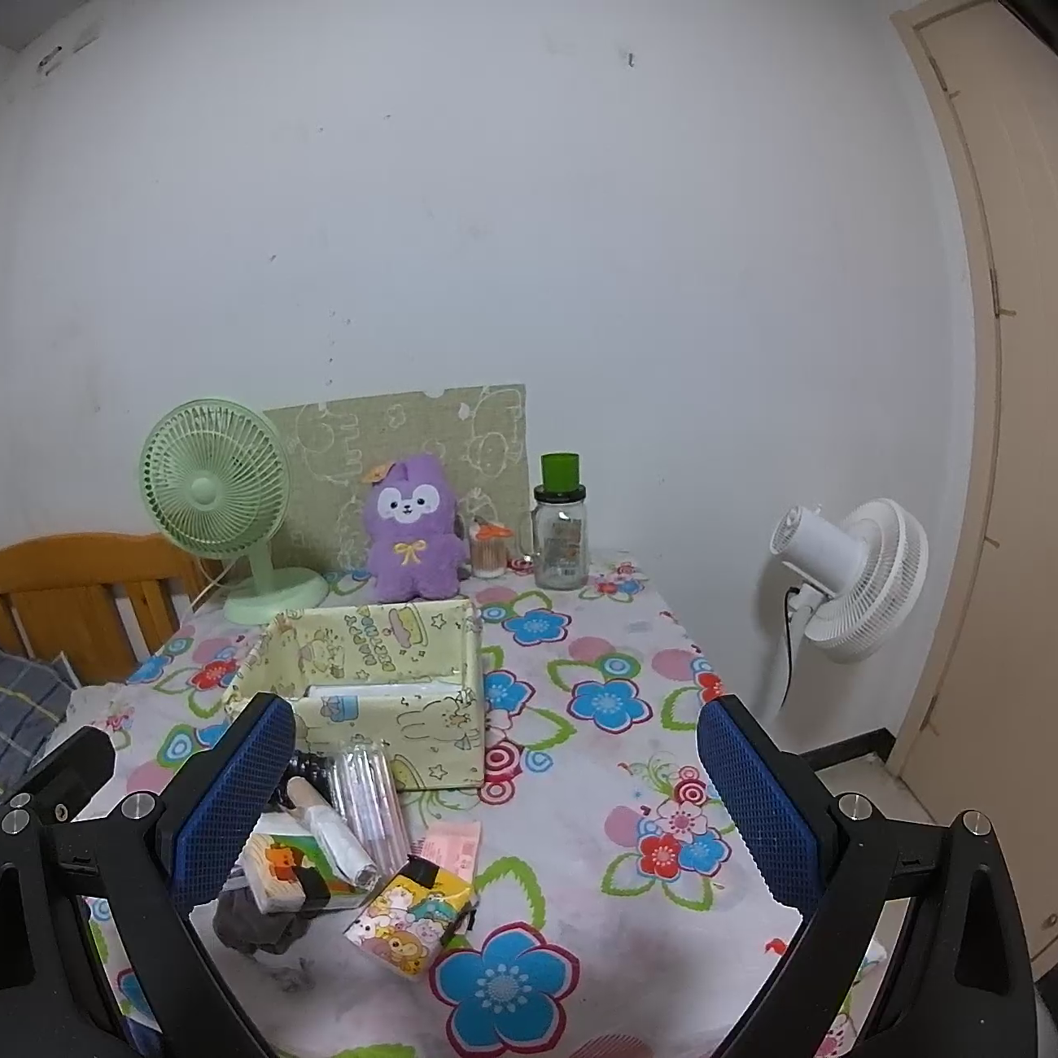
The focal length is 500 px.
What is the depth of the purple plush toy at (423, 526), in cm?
73.3
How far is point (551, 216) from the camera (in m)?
0.647
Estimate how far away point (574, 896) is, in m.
0.270
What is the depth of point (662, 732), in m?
0.415
